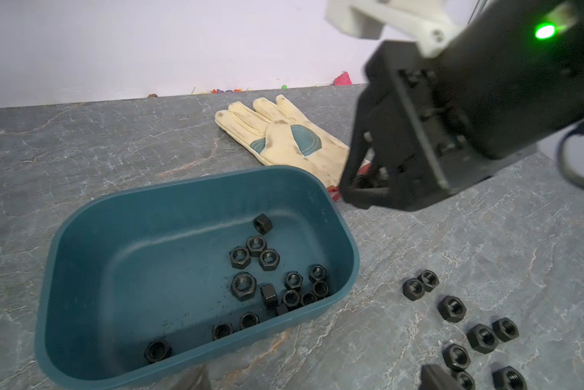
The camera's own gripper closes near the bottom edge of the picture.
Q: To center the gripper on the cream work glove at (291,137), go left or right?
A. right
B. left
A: B
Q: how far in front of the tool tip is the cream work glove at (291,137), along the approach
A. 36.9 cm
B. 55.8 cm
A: A
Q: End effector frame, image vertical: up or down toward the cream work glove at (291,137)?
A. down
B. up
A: B
